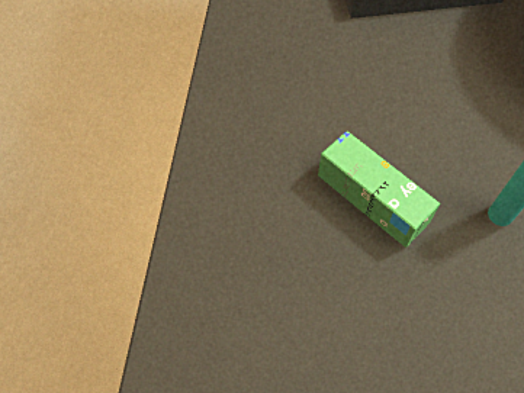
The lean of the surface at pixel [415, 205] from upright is 90°.
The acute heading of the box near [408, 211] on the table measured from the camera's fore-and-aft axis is 44°.
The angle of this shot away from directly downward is 29°.
